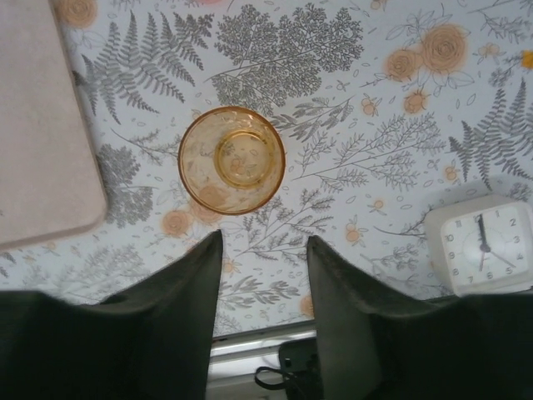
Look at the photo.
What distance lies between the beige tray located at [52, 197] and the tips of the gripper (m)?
0.310 m.

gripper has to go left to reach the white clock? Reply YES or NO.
NO.

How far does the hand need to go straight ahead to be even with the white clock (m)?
0.092 m.

